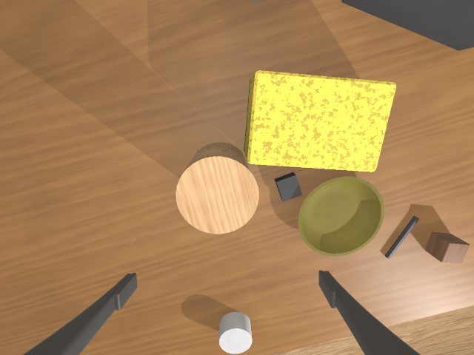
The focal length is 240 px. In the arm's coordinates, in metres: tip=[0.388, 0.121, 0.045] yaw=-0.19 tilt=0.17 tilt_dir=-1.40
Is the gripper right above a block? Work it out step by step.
Block: at (288, 186)
Spot straight below the gripper: (226, 202)
Offset right in the picture ≈ 0.057 m
Offset up in the picture ≈ 0.016 m
Picture right, in the arm's axes = (cos(yaw), sin(yaw)) = (cos(-0.19), sin(-0.19)) = (0.982, -0.189)
Picture up, in the arm's axes = (-sin(yaw), cos(yaw)) = (0.189, 0.982)
Move = offset right · picture right + offset up · picture up = 0.057 · (0.982, -0.189) + 0.016 · (0.189, 0.982) = (0.059, 0.005) m
Goal = tip + move = (0.388, 0.121) + (0.059, 0.005) = (0.447, 0.126) m
Distance to move = √(0.059² + 0.005²) = 0.059 m
Lined up (within 0.02 m)? 0.059 ≥ 0.02, so no
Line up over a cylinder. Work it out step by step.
Cylinder: at (218, 189)
Spot straight below the gripper: (226, 202)
Offset right in the picture ≈ -0.005 m
Offset up in the picture ≈ 0.035 m
Picture right, in the arm's axes = (cos(yaw), sin(yaw)) = (cos(-0.19), sin(-0.19)) = (0.982, -0.189)
Picture up, in the arm's axes = (-sin(yaw), cos(yaw)) = (0.189, 0.982)
Move = offset right · picture right + offset up · picture up = -0.005 · (0.982, -0.189) + 0.035 · (0.189, 0.982) = (0.002, 0.035) m
Goal = tip + move = (0.388, 0.121) + (0.002, 0.035) = (0.390, 0.156) m
Distance to move = √(0.002² + 0.035²) = 0.035 m
Already lined up (within 0.02 m)? 0.035 ≥ 0.02, so no
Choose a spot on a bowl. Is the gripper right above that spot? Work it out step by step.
Bowl: at (341, 216)
Spot straight below the gripper: (226, 202)
Offset right in the picture ≈ 0.111 m
Offset up in the picture ≈ -0.018 m
Picture right, in the arm's axes = (cos(yaw), sin(yaw)) = (cos(-0.19), sin(-0.19)) = (0.982, -0.189)
Picture up, in the arm's axes = (-sin(yaw), cos(yaw)) = (0.189, 0.982)
Move = offset right · picture right + offset up · picture up = 0.111 · (0.982, -0.189) + (-0.018) · (0.189, 0.982) = (0.106, -0.039) m
Goal = tip + move = (0.388, 0.121) + (0.106, -0.039) = (0.494, 0.082) m
Distance to move = √(0.106² + (-0.039)²) = 0.113 m
Lined up (within 0.02 m)? 0.113 ≥ 0.02, so no
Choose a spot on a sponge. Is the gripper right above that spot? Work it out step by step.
Sponge: at (316, 120)
Spot straight below the gripper: (226, 202)
Offset right in the picture ≈ 0.068 m
Offset up in the picture ≈ 0.076 m
Picture right, in the arm's axes = (cos(yaw), sin(yaw)) = (cos(-0.19), sin(-0.19)) = (0.982, -0.189)
Picture up, in the arm's axes = (-sin(yaw), cos(yaw)) = (0.189, 0.982)
Move = offset right · picture right + offset up · picture up = 0.068 · (0.982, -0.189) + 0.076 · (0.189, 0.982) = (0.081, 0.062) m
Goal = tip + move = (0.388, 0.121) + (0.081, 0.062) = (0.469, 0.183) m
Distance to move = √(0.081² + 0.062²) = 0.102 m
Lined up (within 0.02 m)? 0.102 ≥ 0.02, so no
